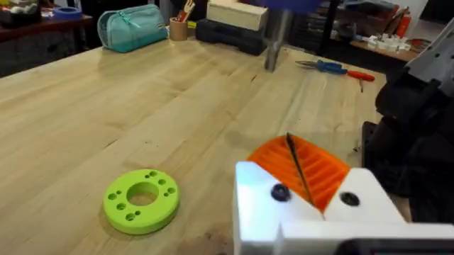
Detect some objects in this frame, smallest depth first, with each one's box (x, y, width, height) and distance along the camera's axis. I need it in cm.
- green plastic ring: [103, 169, 76, 65], 29.3 cm
- teal pencil case: [97, 4, 70, 48], 69.0 cm
- black plastic case: [196, 19, 71, 37], 81.2 cm
- wooden pencil cup: [170, 18, 18, 23], 82.6 cm
- beige box: [206, 0, 61, 31], 83.4 cm
- blue tape roll: [52, 7, 30, 13], 111.2 cm

